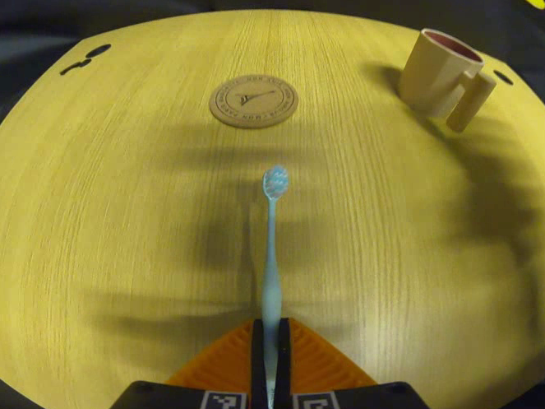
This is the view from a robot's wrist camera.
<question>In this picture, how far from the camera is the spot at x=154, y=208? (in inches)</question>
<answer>About 7.7 in.</answer>
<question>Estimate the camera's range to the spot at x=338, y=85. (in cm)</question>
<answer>Looks like 26.8 cm.</answer>
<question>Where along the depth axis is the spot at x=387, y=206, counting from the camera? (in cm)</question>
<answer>Approximately 19.9 cm.</answer>
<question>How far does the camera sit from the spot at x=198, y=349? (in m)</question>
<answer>About 0.148 m.</answer>
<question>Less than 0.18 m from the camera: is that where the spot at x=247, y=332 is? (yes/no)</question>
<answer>yes</answer>
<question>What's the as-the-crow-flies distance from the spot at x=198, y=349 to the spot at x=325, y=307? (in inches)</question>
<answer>The distance is about 3.7 in.</answer>
